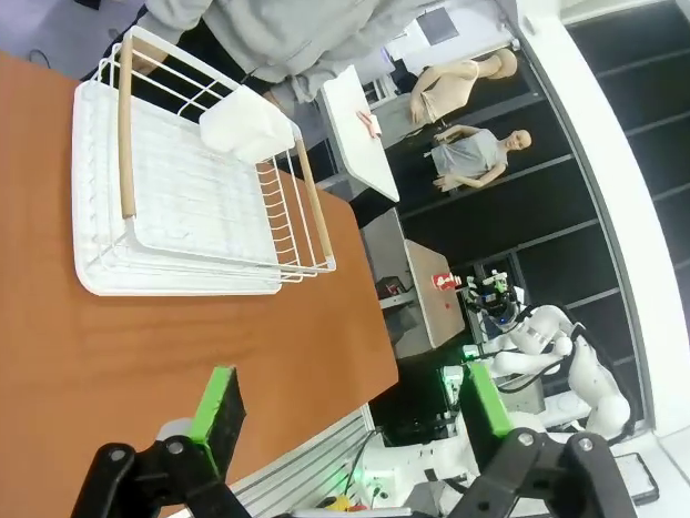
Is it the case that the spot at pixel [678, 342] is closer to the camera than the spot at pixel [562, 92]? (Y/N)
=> Y.
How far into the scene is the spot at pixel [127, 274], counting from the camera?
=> ~0.461 m.
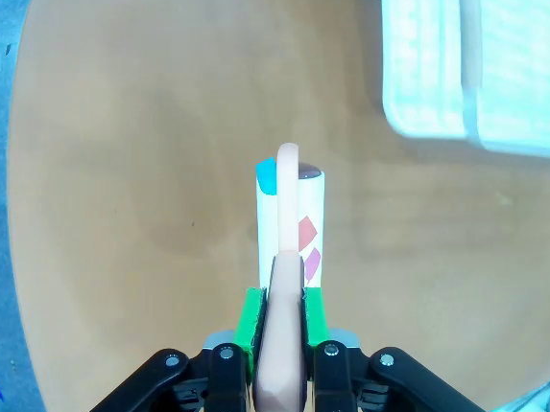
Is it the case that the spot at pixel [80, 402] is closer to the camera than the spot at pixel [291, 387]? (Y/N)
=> N.
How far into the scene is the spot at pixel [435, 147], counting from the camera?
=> ~0.361 m.
